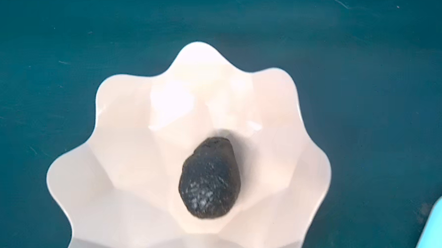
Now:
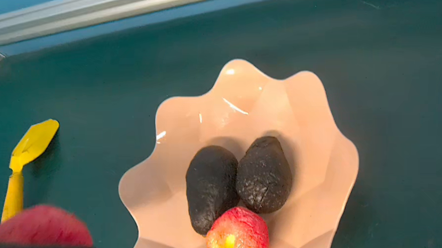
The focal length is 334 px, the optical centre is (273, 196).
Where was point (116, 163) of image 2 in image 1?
[34, 140]
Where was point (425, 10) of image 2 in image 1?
[390, 18]
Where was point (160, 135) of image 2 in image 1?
[101, 118]
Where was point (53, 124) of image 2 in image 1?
out of view
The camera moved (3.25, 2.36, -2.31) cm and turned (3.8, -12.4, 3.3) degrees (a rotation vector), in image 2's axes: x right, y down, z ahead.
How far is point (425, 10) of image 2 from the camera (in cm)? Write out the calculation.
Same point in image 1: (390, 18)
Lens distortion: small, but non-square pixels can throw off triangulation
Depth by eye ≈ 40.1 cm
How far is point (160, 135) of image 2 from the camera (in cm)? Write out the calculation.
Same point in image 1: (101, 118)
Lens distortion: small, but non-square pixels can throw off triangulation
Depth by eye ≈ 38.5 cm
